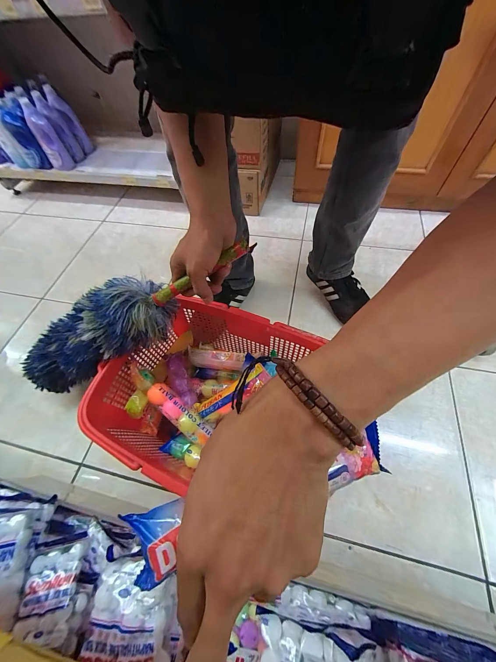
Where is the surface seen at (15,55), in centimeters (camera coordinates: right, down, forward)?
(-93.3, -110.4, 98.5)

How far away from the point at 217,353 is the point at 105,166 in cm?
96.8

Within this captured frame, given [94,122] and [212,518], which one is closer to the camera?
[212,518]

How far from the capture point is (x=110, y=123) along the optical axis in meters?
1.080

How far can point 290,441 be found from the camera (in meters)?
0.142

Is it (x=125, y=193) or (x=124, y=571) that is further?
(x=125, y=193)

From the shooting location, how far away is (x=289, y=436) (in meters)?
0.142

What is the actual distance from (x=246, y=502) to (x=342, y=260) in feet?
1.911

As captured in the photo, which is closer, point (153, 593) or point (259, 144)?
point (153, 593)

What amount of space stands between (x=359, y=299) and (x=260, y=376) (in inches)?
15.76

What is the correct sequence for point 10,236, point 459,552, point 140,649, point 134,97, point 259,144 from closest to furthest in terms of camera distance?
point 140,649 → point 459,552 → point 259,144 → point 10,236 → point 134,97

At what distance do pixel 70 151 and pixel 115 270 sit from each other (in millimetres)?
513

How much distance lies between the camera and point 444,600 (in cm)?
40.9

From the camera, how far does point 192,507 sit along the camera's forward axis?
0.149m

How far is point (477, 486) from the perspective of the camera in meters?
0.482

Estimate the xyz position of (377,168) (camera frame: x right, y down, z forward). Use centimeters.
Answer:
(23.6, -29.8, 45.0)

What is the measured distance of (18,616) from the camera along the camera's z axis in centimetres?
28.1

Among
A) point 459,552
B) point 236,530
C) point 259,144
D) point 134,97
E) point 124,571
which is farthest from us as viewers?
point 134,97

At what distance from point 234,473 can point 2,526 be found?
38.1 centimetres

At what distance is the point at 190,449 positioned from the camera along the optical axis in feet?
1.423

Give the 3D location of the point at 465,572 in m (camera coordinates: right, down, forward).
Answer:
(0.371, 0.413, 0.420)

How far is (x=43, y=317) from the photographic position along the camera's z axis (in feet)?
2.581

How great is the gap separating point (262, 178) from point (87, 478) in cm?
99.5
